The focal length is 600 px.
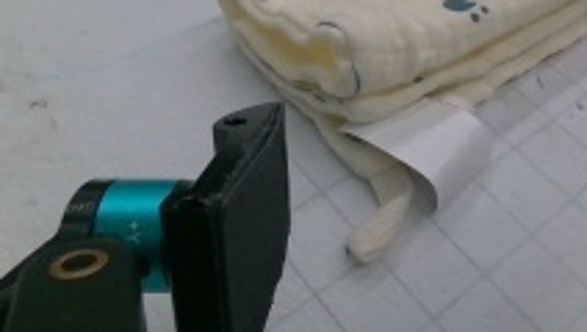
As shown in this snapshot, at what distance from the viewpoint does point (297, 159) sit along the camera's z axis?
0.605 feet

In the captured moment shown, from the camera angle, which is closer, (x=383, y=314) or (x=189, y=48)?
(x=383, y=314)

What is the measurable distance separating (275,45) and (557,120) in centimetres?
9.7

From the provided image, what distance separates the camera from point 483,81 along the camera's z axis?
193mm

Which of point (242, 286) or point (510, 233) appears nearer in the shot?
point (242, 286)

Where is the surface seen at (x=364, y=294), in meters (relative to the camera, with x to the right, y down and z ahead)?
(0.019, 0.033, 0.159)

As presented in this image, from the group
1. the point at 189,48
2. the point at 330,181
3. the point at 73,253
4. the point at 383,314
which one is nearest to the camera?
the point at 73,253

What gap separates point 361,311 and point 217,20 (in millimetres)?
118

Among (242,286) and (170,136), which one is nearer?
(242,286)

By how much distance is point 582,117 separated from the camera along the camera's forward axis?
19.2 centimetres

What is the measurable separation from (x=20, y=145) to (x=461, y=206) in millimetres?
129

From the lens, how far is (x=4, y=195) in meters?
0.178

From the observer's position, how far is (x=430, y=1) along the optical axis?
18.3 centimetres

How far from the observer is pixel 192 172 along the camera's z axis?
7.15 inches

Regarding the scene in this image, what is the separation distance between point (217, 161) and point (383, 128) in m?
0.094

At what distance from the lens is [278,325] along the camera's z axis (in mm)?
155

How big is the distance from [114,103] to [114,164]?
0.077ft

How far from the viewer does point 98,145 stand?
188 millimetres

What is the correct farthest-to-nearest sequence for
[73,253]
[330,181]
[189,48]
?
1. [189,48]
2. [330,181]
3. [73,253]

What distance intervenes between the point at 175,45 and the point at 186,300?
5.88 inches

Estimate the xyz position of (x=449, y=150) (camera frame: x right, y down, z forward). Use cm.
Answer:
(4.5, -0.4, 16.9)

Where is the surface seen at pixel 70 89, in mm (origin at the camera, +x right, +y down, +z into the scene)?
(-69, -24, 201)

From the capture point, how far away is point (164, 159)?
18.5 cm
